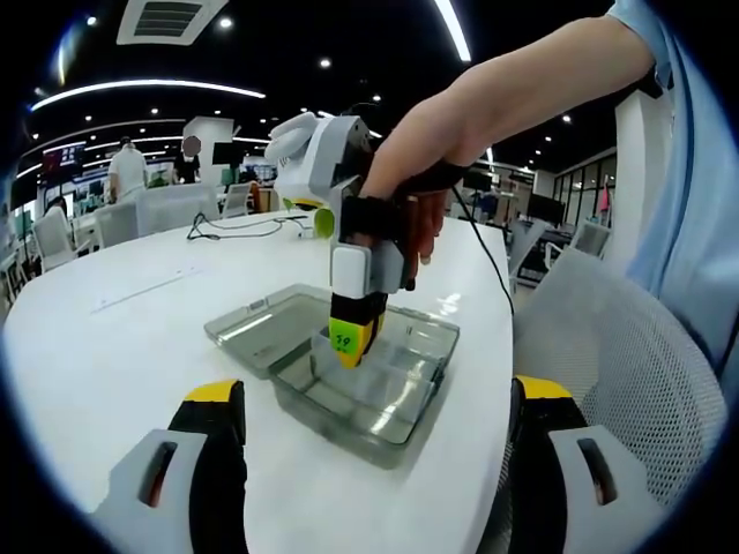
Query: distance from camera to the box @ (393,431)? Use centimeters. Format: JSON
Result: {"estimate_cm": 17.0}
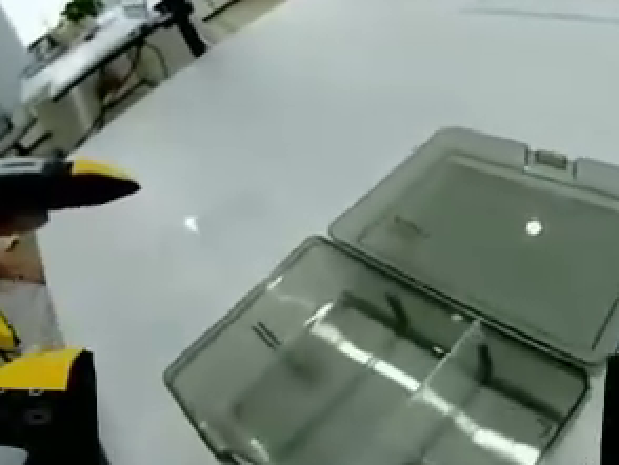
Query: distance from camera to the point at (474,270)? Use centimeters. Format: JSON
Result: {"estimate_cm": 20.7}
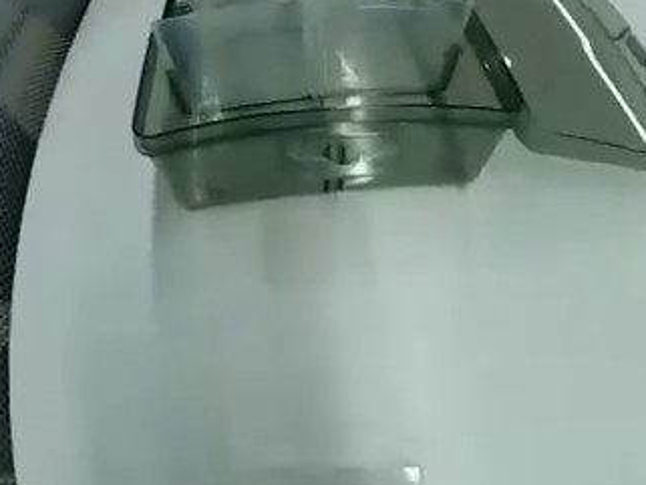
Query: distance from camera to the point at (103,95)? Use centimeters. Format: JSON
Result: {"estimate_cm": 18.6}
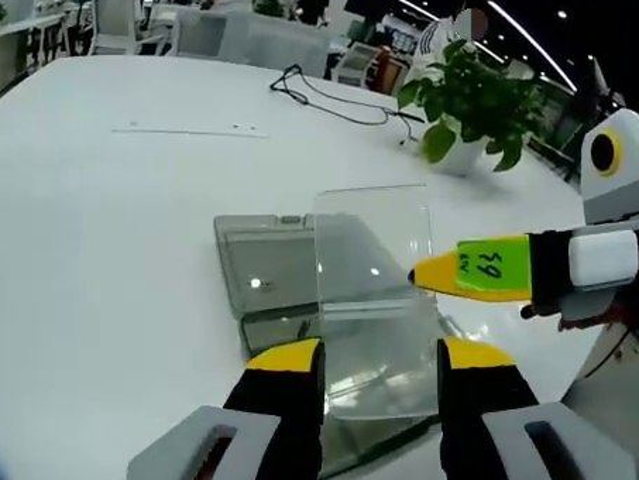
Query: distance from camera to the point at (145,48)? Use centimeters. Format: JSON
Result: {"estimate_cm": 149.8}
